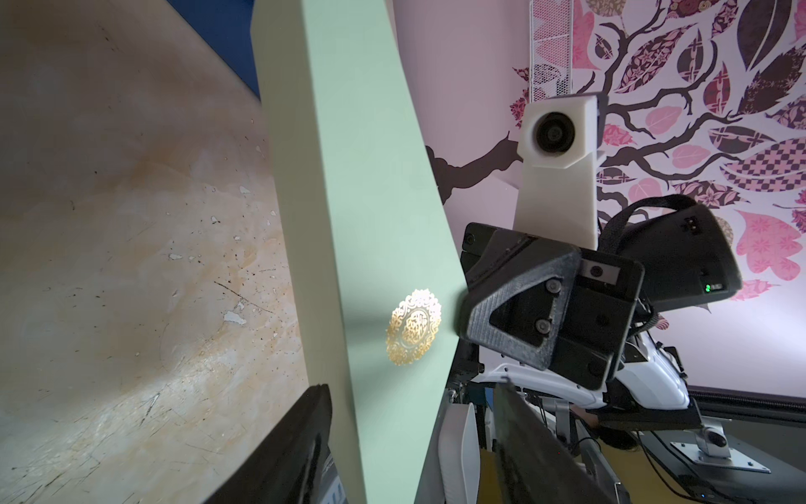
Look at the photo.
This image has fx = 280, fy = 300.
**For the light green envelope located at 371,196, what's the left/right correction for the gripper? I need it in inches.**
left by 0.4 inches

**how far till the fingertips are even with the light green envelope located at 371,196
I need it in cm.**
1.7 centimetres

